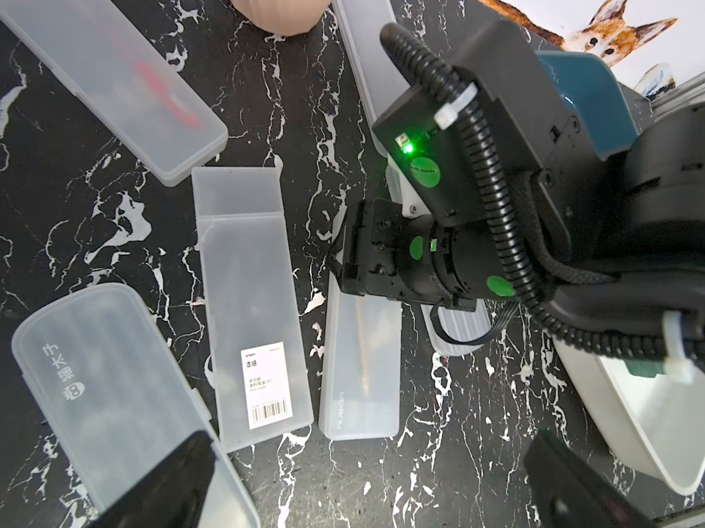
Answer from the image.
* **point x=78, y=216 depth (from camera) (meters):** 0.267
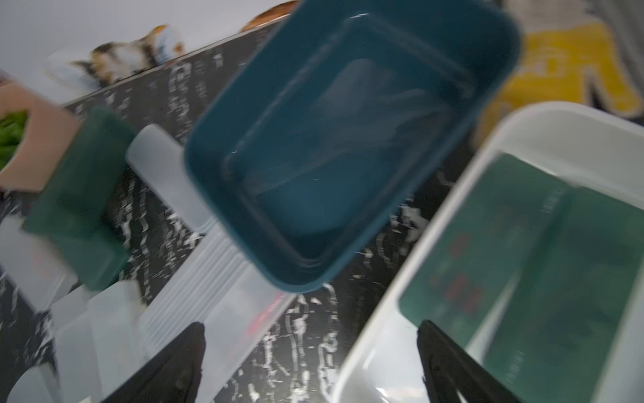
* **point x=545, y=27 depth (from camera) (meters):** 0.273
